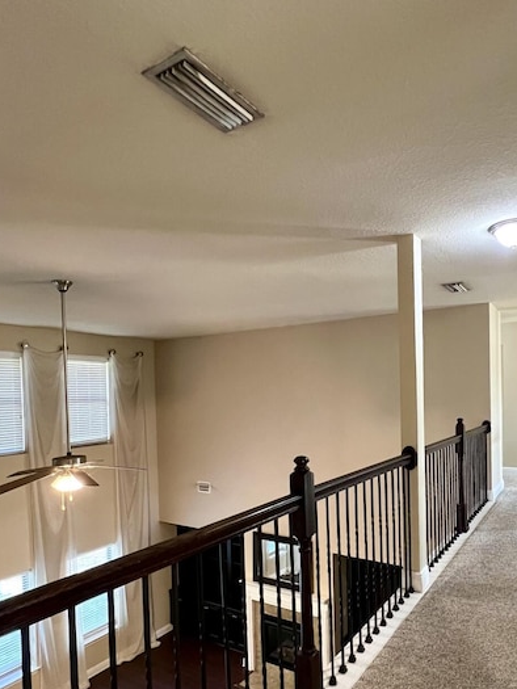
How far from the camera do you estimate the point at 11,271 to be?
410 cm

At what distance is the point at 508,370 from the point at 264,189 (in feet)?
21.3

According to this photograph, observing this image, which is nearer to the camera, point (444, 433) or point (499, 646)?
point (499, 646)

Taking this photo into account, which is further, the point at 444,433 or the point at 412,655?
the point at 444,433

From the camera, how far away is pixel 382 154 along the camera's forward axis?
7.16 feet

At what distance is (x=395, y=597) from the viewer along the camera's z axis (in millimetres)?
2853

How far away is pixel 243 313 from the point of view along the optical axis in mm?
6153

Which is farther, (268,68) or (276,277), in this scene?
(276,277)

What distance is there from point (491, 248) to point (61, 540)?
20.5ft

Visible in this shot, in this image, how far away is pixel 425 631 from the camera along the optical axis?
2427mm

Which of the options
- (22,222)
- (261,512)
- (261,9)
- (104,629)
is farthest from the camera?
(104,629)

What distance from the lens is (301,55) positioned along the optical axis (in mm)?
1599

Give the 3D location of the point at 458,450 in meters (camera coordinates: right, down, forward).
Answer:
(1.87, 0.99, 4.20)

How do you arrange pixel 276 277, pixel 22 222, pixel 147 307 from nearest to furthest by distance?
pixel 22 222
pixel 276 277
pixel 147 307

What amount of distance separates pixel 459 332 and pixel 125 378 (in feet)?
16.9

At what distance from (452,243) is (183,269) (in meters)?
2.08

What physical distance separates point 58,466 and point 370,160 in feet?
11.1

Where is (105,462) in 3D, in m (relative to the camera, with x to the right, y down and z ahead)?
(-2.27, 1.84, 7.51)

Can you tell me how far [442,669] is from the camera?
6.78ft

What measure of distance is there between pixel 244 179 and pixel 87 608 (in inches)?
266

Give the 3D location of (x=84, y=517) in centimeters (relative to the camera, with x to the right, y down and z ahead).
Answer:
(-244, 252, 702)

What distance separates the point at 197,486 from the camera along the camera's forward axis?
7998 millimetres

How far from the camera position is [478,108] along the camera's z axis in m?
1.81
